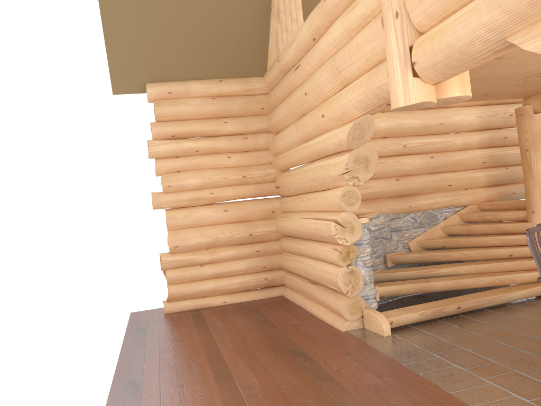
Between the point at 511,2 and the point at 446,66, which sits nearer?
the point at 511,2

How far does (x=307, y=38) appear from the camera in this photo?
6814 mm

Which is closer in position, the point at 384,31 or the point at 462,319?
the point at 384,31

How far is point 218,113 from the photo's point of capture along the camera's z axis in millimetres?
9117

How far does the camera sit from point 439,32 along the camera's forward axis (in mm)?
3727

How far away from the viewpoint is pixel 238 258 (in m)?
9.21

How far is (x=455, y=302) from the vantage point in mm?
6521

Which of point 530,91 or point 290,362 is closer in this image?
point 290,362

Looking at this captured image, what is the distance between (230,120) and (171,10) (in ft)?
7.25

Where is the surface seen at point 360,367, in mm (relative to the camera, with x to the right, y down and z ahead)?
(967, 1760, 5028)

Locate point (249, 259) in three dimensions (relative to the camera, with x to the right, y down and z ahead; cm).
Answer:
(-42, 113, 928)

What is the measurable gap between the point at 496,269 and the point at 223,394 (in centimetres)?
476

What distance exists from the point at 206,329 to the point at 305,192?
2.77 meters

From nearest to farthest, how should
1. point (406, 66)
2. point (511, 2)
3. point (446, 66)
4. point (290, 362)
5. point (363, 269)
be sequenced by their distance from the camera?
point (511, 2)
point (446, 66)
point (406, 66)
point (290, 362)
point (363, 269)

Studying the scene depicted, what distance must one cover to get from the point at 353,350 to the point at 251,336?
1.67 m

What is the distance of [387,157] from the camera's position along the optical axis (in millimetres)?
8029

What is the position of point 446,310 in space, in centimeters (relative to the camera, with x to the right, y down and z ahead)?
(240, 147, 638)

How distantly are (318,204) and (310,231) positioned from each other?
1.40 feet

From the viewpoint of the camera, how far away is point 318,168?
6.98 meters

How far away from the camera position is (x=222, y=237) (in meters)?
9.05

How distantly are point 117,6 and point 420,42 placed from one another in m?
5.86

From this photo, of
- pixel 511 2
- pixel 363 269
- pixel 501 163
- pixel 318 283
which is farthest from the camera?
pixel 501 163

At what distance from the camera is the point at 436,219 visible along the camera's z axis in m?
8.25
